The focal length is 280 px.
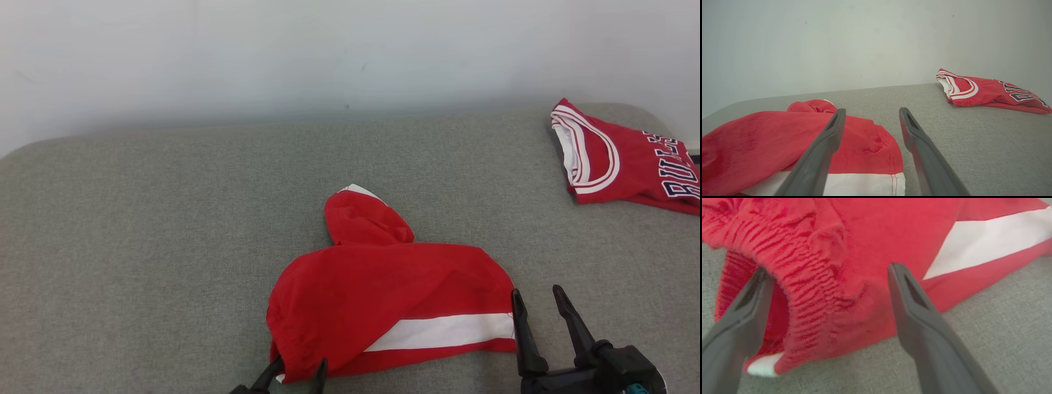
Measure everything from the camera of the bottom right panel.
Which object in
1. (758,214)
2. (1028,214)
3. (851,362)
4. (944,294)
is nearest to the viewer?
(758,214)

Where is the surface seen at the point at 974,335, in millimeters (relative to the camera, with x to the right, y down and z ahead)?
(59, 24, 189)

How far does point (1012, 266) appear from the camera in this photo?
0.772 feet

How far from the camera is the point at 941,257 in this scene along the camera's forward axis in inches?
8.11

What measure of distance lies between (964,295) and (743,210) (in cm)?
15.9

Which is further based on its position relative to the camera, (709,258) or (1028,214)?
(1028,214)

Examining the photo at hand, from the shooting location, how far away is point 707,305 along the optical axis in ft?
0.451

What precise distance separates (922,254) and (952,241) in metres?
0.052

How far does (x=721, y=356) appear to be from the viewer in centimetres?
6.7

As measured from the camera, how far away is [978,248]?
0.226 metres

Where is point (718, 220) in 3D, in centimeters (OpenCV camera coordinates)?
(-6.9, -3.3, 11.1)

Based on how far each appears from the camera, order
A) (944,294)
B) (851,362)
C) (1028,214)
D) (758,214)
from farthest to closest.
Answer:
(1028,214) > (944,294) > (851,362) > (758,214)

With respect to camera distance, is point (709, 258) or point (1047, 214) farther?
point (1047, 214)

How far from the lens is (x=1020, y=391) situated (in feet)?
0.582

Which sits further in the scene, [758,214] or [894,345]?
[894,345]

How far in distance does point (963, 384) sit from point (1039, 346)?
0.156 meters

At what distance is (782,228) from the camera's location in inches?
3.78

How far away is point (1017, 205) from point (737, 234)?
266mm

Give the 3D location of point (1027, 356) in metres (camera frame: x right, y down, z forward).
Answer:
(0.092, 0.037, 0.194)

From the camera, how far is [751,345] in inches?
3.25

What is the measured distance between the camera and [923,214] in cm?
18.9

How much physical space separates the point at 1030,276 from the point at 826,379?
186mm

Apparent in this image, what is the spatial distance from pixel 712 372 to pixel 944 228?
0.168 metres
